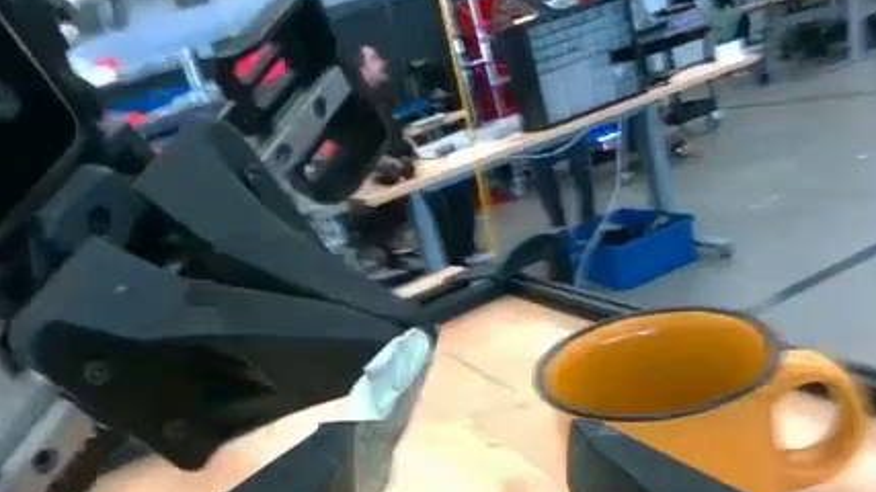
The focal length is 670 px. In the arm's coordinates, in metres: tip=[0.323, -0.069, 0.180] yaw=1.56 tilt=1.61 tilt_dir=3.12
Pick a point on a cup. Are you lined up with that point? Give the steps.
Cup: at (675, 376)
Spot straight below the gripper: below the picture
Gap right in the picture ≈ 0.105 m
Gap up in the picture ≈ 0.233 m
Picture right, in the arm's axes = (cos(yaw), sin(yaw)) = (cos(1.56), sin(1.56)) = (0.011, 1.000)
Picture up, in the arm's axes = (-sin(yaw), cos(yaw)) = (-1.000, 0.011)
Move = gap right * picture right + gap up * picture up = 0.105 * (0.011, 1.000) + 0.233 * (-1.000, 0.011) = (-0.232, 0.108) m
Target = tip + move = (0.323, -0.069) + (-0.232, 0.108) = (0.091, 0.039) m
Length of the move = sqrt((-0.232)^2 + 0.108^2) = 0.256 m
Lined up (within 0.02 m)? 0.256 >= 0.02, so no
